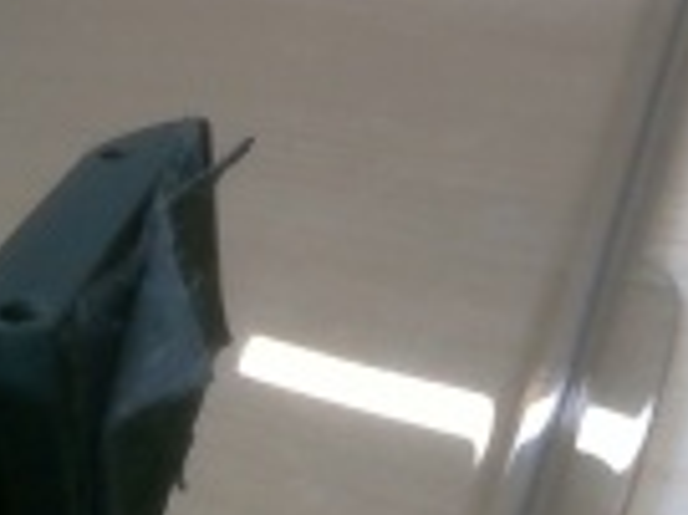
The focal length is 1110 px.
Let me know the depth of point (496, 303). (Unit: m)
0.171m.
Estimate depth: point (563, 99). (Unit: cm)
18.4cm.
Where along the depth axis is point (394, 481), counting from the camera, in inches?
6.5in.
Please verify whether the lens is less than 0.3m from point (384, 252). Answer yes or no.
Yes.
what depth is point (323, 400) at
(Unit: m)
0.175m.
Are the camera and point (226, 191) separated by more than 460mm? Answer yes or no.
No.
